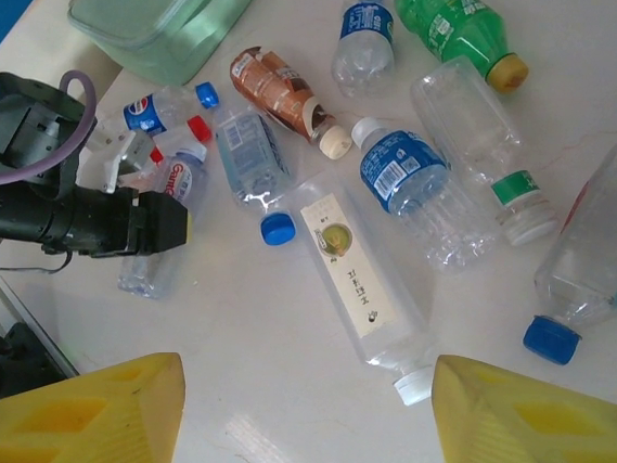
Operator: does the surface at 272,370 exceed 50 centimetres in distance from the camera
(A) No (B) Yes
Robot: A
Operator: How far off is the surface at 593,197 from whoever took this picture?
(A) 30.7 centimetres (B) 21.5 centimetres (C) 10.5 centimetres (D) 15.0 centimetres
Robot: A
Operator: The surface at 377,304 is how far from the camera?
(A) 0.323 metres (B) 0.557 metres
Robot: A
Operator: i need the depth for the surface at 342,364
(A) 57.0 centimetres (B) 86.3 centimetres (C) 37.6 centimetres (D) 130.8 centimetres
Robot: C
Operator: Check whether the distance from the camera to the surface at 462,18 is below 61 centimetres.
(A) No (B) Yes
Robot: B
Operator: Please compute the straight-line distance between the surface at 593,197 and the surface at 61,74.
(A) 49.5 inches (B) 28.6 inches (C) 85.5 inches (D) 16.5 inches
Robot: B
